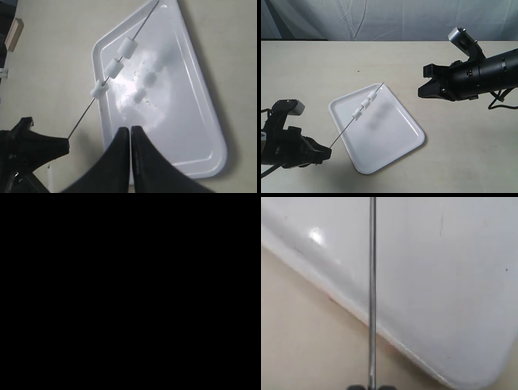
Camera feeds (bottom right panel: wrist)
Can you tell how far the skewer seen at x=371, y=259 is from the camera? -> The skewer seen at x=371, y=259 sits about 0.192 m away.
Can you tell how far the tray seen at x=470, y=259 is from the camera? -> The tray seen at x=470, y=259 sits about 0.225 m away.
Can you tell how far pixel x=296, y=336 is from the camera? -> Pixel x=296, y=336 sits about 0.165 m away.
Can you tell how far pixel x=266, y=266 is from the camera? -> Pixel x=266, y=266 sits about 0.165 m away.
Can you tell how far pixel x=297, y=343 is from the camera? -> Pixel x=297, y=343 sits about 0.164 m away.
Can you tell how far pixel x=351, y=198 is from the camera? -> Pixel x=351, y=198 sits about 0.194 m away.
